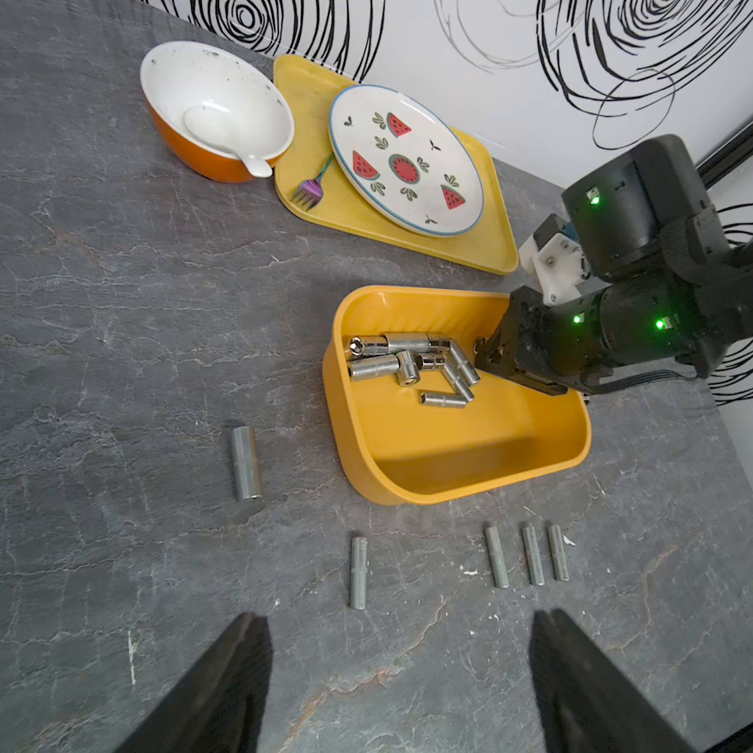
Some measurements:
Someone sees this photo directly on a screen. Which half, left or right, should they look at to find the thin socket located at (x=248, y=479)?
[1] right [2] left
[2] left

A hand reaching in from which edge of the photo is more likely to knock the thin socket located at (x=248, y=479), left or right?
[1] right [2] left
[2] left

